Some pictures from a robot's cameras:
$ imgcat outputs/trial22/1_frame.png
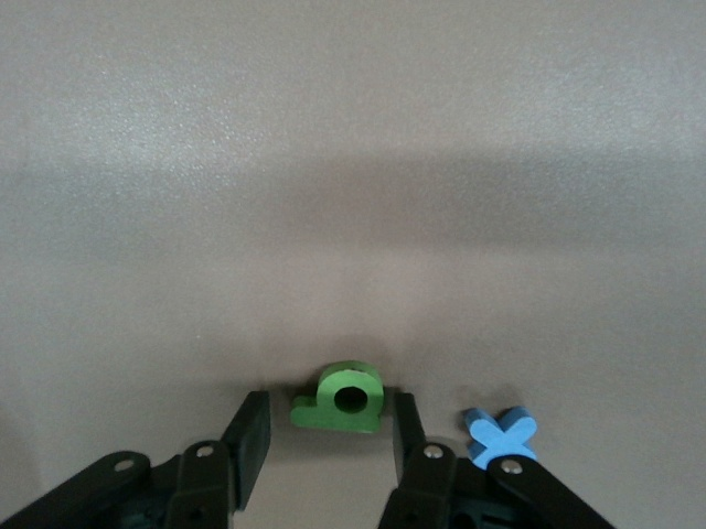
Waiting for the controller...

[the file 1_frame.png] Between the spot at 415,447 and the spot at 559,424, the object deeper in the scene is the spot at 559,424.
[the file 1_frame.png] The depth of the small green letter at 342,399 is 15.7 cm.
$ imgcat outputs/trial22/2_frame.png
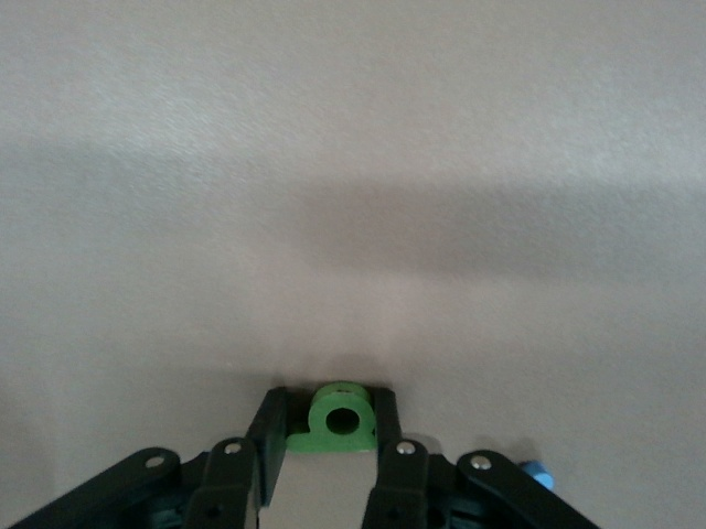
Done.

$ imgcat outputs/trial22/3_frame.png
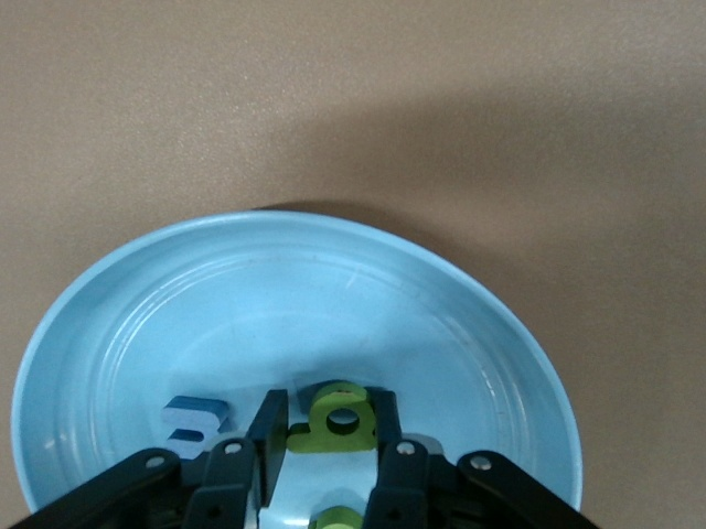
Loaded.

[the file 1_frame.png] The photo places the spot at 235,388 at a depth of 15.8 cm.
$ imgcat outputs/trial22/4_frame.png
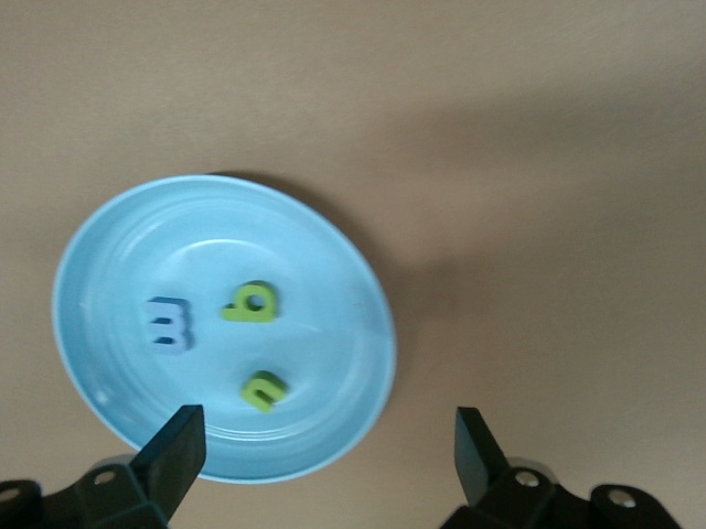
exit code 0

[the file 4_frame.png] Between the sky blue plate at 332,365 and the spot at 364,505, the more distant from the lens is the spot at 364,505.
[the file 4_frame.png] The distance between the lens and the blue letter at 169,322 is 26.3 cm.
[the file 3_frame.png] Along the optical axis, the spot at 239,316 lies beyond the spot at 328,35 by 2.5 cm.
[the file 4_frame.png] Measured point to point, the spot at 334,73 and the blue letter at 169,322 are 17.5 cm apart.
